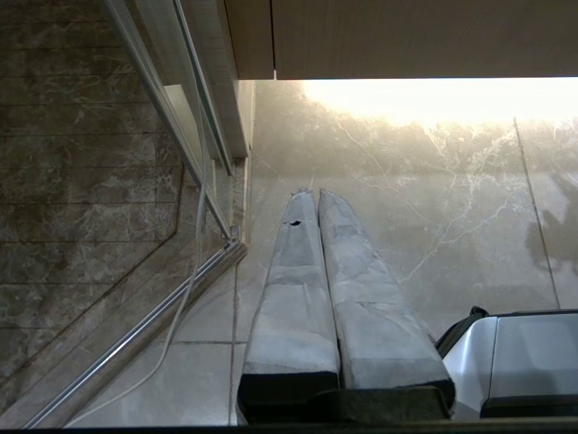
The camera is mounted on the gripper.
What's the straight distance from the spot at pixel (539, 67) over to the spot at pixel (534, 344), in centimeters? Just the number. 40
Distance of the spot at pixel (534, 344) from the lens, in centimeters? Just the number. 43
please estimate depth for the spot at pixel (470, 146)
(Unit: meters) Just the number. 0.75
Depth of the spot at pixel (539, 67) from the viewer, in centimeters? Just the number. 58
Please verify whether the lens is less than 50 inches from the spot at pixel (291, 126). yes
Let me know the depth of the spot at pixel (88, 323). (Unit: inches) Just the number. 24
